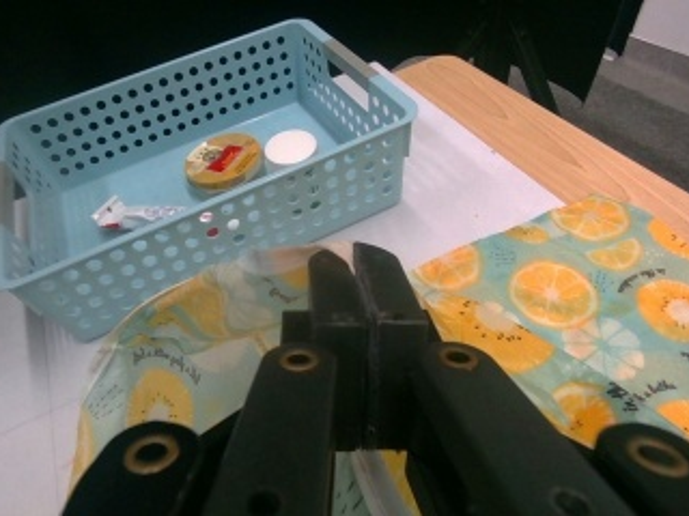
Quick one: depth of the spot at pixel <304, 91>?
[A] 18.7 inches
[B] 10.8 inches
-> [A] 18.7 inches
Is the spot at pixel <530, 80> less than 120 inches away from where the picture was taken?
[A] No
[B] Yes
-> [B] Yes
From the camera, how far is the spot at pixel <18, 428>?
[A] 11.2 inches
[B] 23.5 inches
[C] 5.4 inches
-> [A] 11.2 inches
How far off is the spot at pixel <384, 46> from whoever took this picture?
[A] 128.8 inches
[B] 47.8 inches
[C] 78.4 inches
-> [B] 47.8 inches
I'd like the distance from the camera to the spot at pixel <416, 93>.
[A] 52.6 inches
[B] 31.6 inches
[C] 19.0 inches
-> [C] 19.0 inches
